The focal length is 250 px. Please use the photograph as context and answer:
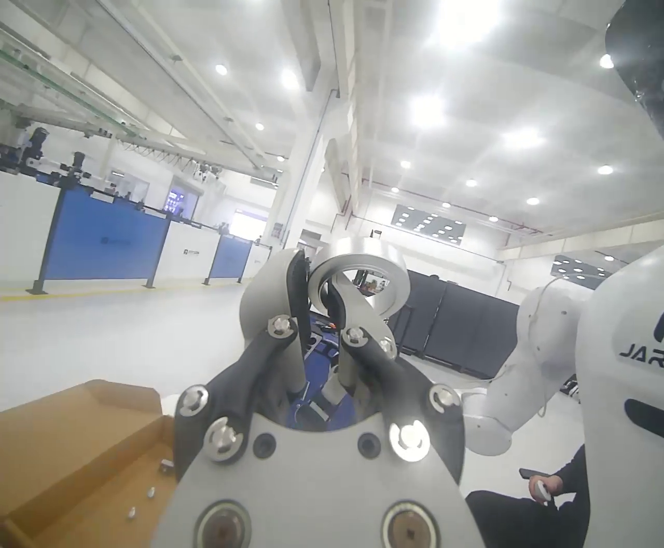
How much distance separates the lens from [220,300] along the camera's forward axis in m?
4.383

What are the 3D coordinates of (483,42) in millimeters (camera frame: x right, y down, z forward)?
(2594, -3700, 3633)

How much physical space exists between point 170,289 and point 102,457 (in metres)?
4.229

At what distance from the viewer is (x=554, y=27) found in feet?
9.856

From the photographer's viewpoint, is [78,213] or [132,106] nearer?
[78,213]

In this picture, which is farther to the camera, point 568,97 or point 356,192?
point 356,192

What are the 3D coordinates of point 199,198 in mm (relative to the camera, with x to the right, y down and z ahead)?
(-3325, -2025, 6616)

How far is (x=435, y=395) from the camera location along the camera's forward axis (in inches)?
2.88

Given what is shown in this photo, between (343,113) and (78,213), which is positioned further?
(343,113)

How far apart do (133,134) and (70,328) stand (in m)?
6.114

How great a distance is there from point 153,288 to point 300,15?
196.33 inches

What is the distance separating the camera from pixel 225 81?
16.403ft

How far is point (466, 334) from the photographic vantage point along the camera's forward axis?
433.0 centimetres

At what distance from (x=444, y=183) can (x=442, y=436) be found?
8191mm

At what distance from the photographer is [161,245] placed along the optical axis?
11.850ft

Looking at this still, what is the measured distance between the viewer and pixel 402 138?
608.2 centimetres

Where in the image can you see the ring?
(363, 280)

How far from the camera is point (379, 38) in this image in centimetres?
415.5
